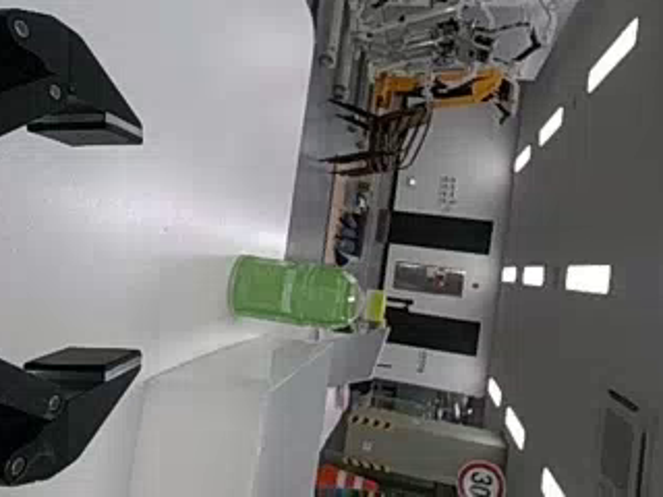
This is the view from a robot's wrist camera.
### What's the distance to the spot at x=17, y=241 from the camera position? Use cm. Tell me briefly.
About 20.7 cm from the camera.

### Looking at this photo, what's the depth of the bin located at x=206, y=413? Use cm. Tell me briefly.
Somewhere near 31.0 cm.

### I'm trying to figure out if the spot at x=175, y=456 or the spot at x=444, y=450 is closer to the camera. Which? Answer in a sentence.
The spot at x=175, y=456 is closest.

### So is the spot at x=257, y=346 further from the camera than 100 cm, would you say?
no

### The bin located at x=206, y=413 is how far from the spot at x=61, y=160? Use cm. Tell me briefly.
Around 18.7 cm, point to point.

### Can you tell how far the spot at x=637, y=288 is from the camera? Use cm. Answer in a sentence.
The camera is 367.4 cm from the spot at x=637, y=288.

